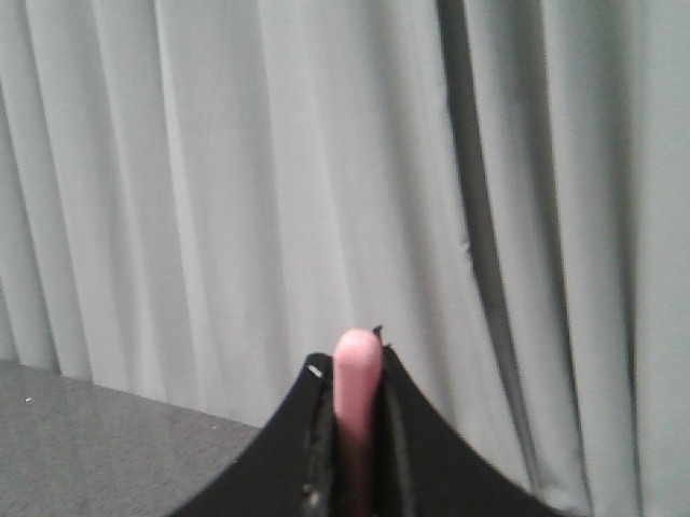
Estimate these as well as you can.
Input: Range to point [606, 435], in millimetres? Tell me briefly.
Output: Seen from the camera, point [606, 435] lies at a depth of 564 millimetres.
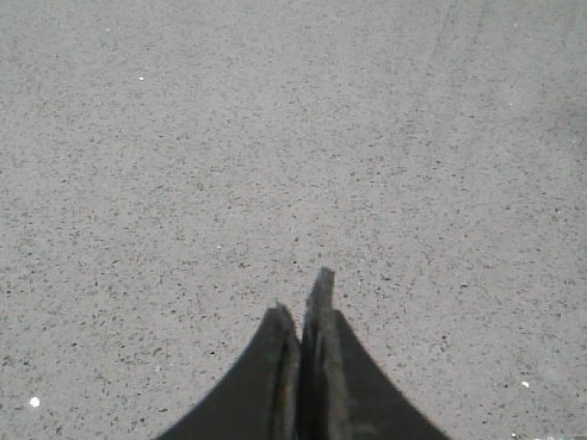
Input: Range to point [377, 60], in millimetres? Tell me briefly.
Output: Seen from the camera, point [377, 60] lies at a depth of 557 millimetres.
